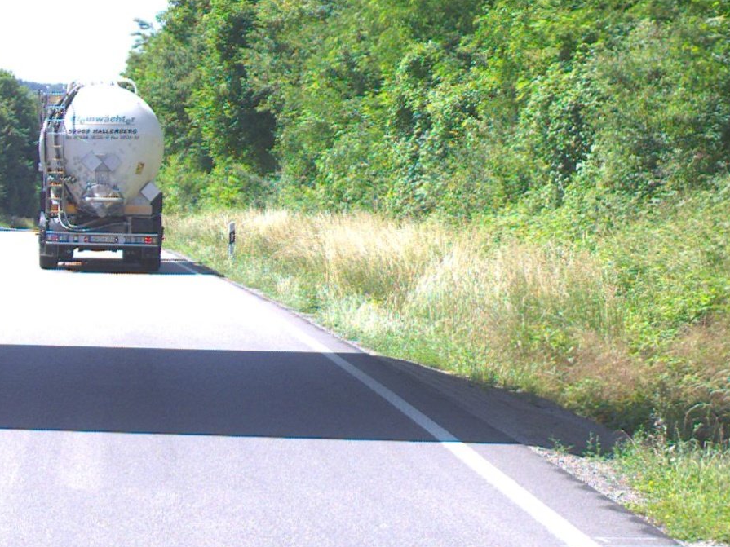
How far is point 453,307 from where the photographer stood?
32043 mm

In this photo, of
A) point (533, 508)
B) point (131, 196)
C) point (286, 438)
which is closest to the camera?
point (533, 508)

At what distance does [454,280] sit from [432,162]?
108 feet

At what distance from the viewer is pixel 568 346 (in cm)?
2762

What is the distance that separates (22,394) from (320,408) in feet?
8.02

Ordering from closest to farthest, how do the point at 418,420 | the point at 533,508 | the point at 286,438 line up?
the point at 533,508 → the point at 286,438 → the point at 418,420

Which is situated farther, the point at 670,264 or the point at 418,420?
the point at 670,264

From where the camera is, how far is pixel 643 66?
4224 cm

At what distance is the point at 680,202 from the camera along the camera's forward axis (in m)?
41.5

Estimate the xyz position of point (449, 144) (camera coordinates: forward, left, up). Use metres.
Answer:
(65.01, -1.97, 2.97)

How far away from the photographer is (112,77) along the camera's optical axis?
5606 cm

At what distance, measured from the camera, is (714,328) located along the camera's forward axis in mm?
28199

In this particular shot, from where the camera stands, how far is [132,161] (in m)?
54.7

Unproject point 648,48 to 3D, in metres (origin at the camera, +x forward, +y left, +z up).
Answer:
(42.67, -4.29, 3.39)

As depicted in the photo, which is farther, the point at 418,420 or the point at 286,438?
the point at 418,420

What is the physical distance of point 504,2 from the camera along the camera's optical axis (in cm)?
6227

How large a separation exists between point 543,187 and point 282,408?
3209 centimetres

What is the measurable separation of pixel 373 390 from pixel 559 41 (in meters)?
32.6

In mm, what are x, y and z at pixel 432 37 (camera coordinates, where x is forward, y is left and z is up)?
(65787, -1591, 5499)

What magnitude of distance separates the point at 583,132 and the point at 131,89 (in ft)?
35.5

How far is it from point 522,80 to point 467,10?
6.31m

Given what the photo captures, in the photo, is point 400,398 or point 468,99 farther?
point 468,99

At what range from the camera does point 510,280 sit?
3195 cm
